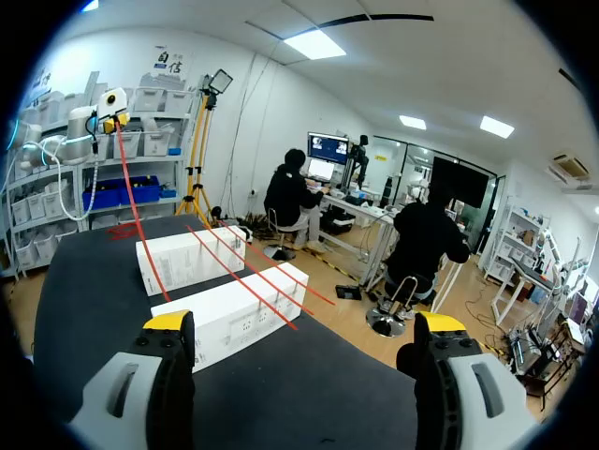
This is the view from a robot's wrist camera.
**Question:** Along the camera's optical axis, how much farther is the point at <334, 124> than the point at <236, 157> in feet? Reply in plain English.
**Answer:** Depth difference is 4.4 feet.

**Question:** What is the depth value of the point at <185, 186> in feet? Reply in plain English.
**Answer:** Estimated at 5.8 feet.

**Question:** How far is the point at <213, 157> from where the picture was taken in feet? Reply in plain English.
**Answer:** Close to 7.6 feet.

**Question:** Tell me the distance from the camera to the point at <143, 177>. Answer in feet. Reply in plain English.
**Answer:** Approximately 5.0 feet.

